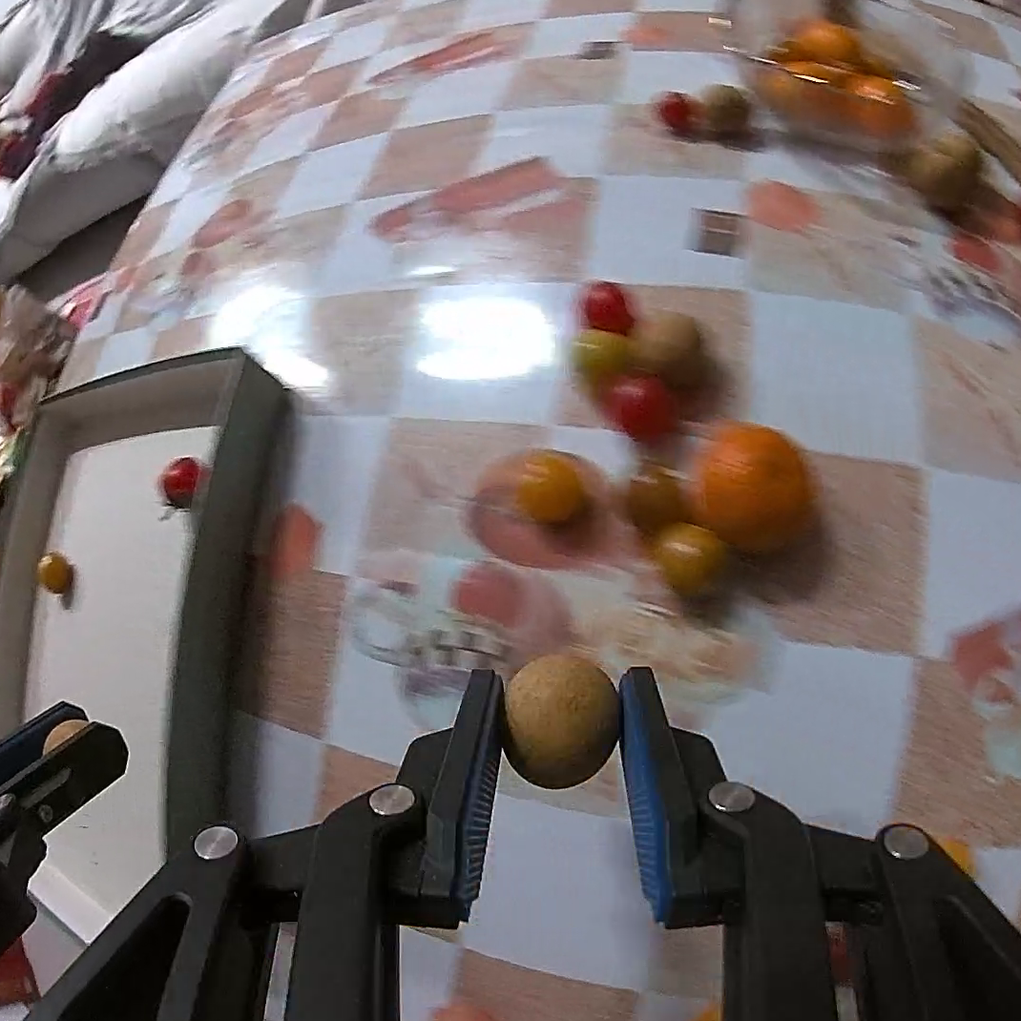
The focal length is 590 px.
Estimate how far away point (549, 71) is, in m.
0.26
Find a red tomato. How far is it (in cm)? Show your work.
Location: (643, 407)
Edges: (618, 377), (664, 434)
Size in the image = √((664 − 618)² + (434 − 377)²) = 73 px
True size ≈ 2.4 cm
Depth = focal length × true size ÷ size in the image = 590 × 2.4 ÷ 73 = 19.4 cm
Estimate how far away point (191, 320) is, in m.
0.28
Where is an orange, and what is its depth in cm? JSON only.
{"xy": [754, 489], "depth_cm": 15.6}
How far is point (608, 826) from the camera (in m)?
0.17
